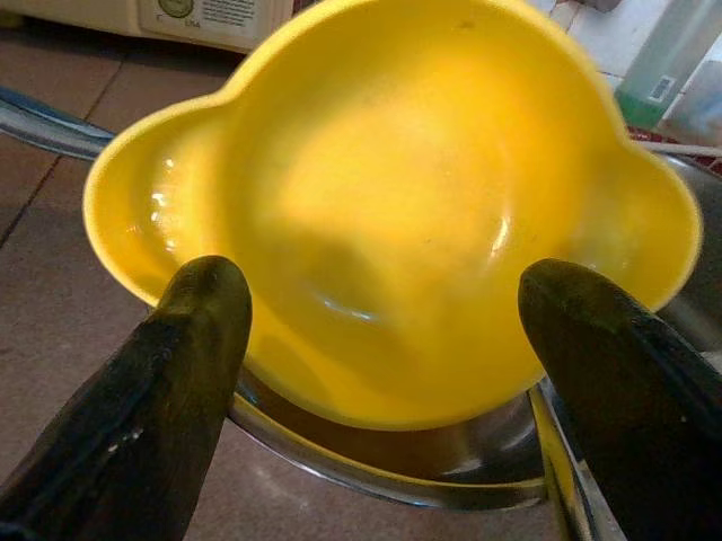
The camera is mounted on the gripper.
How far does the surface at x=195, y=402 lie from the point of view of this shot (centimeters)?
It's roughly 6.8 centimeters from the lens.
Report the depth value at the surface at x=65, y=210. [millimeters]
Estimated at 173 millimeters.
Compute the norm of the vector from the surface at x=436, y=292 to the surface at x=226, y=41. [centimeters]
I'd say 23.3 centimeters.
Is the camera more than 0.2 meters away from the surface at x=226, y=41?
Yes.
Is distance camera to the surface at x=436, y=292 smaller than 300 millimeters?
Yes.
